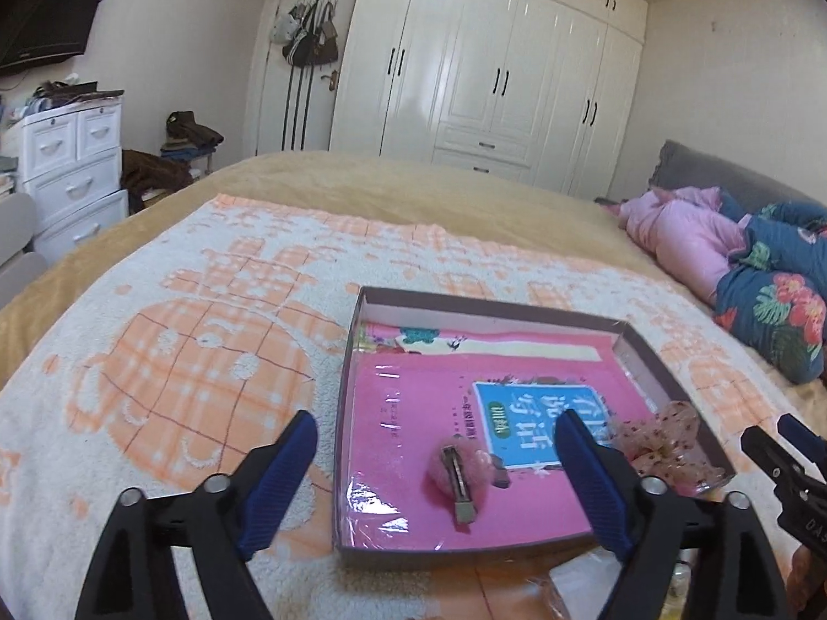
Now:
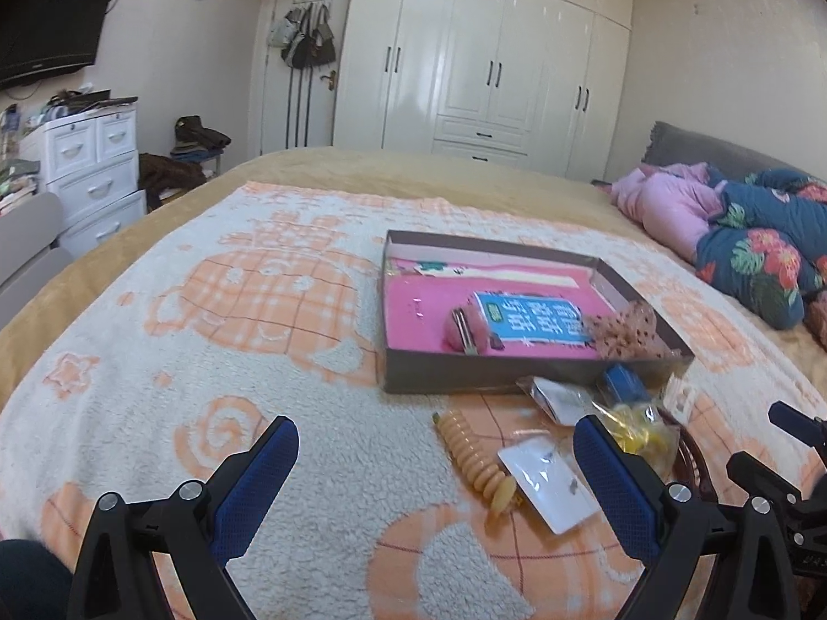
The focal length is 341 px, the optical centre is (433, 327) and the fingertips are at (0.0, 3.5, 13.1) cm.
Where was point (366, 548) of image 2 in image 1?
out of view
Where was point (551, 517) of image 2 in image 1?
out of view
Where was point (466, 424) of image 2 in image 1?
out of view
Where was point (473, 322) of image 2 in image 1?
[470, 467]
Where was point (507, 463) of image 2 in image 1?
out of view
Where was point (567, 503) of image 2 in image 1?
out of view
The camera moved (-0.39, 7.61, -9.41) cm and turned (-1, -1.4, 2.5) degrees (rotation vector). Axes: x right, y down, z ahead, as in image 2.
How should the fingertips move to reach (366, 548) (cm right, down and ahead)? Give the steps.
In image 1: out of view, so can't triangulate
Depth ≈ 13.6 cm
Right of the camera ≈ -3.2 cm
Down from the camera ≈ 10.6 cm
Offset = (right, down, depth) − fingertips = (-3.2, 10.6, 13.6) − (0.0, 3.5, 13.1) = (-3.2, 7.1, 0.5) cm
Between the fingers? no
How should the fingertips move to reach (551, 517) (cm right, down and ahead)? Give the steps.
In image 1: out of view, so can't triangulate
Depth ≈ 15.2 cm
Right of the camera ≈ 6.3 cm
Down from the camera ≈ 10.1 cm
Offset = (right, down, depth) − fingertips = (6.3, 10.1, 15.2) − (0.0, 3.5, 13.1) = (6.3, 6.6, 2.1) cm
Between the fingers? no
